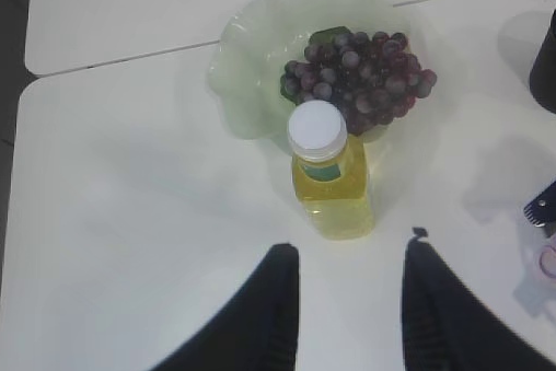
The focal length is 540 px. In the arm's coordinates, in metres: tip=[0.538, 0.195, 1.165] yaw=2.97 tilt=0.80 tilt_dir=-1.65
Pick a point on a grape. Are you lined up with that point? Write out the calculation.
Grape: at (322, 90)
Going straight down, the gripper lands at: (386, 366)
Offset right in the picture ≈ -0.057 m
Offset up in the picture ≈ 0.251 m
Picture right, in the arm's axes = (cos(yaw), sin(yaw)) = (cos(2.97), sin(2.97)) = (-0.985, 0.171)
Picture up, in the arm's axes = (-sin(yaw), cos(yaw)) = (-0.171, -0.985)
Move = offset right · picture right + offset up · picture up = -0.057 · (-0.985, 0.171) + 0.251 · (-0.171, -0.985) = (0.013, -0.257) m
New position = tip + move = (0.538, 0.195) + (0.013, -0.257) = (0.551, -0.062) m
Distance to move = √(0.013² + (-0.257)²) = 0.257 m
Lined up (within 0.02 m)? 0.257 ≥ 0.02, so no
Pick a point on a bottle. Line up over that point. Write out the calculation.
Bottle: at (329, 162)
Going straight down, the gripper lands at: (386, 366)
Offset right in the picture ≈ -0.034 m
Offset up in the picture ≈ 0.128 m
Picture right, in the arm's axes = (cos(yaw), sin(yaw)) = (cos(2.97), sin(2.97)) = (-0.985, 0.171)
Picture up, in the arm's axes = (-sin(yaw), cos(yaw)) = (-0.171, -0.985)
Move = offset right · picture right + offset up · picture up = -0.034 · (-0.985, 0.171) + 0.128 · (-0.171, -0.985) = (0.012, -0.132) m
New position = tip + move = (0.538, 0.195) + (0.012, -0.132) = (0.550, 0.063) m
Distance to move = √(0.012² + (-0.132)²) = 0.133 m
Already lined up (within 0.02 m)? 0.133 ≥ 0.02, so no
